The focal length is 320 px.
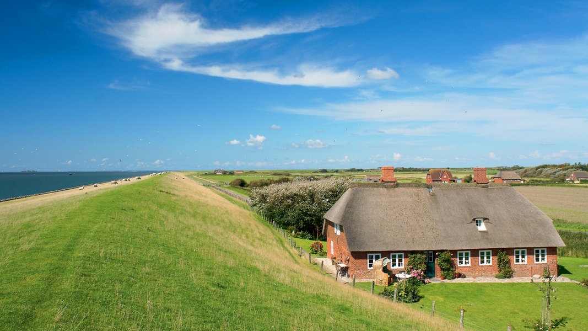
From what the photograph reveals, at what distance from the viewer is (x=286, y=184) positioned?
5697cm

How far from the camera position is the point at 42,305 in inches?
384

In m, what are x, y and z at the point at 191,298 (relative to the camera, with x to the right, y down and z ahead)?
(-4.02, 5.20, 12.70)

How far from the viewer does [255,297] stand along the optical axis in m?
14.3

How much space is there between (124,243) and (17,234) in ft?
16.3

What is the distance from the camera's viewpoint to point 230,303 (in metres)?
13.1

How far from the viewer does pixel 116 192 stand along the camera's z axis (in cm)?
3472

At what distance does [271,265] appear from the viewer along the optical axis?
72.8ft

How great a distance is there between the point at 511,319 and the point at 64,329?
68.4 feet

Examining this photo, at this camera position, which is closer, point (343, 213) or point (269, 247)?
point (343, 213)

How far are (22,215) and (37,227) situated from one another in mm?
5367

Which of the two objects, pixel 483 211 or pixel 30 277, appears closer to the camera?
pixel 30 277

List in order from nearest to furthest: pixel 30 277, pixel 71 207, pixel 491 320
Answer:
pixel 30 277, pixel 491 320, pixel 71 207

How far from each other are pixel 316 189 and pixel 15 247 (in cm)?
3760

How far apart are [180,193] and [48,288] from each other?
41372 millimetres

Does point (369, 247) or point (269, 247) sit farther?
point (269, 247)

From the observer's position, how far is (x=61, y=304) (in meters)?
9.93

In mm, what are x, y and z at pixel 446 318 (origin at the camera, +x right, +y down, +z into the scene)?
(8249, 8294, 17562)

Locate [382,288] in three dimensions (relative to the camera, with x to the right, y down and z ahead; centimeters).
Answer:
(641, 886, 2341)

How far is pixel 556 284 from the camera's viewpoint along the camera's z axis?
78.7 ft

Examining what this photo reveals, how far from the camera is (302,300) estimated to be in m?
15.2

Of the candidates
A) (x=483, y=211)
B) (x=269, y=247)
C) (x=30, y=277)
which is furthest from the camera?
(x=269, y=247)

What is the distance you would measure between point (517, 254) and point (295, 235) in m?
27.5
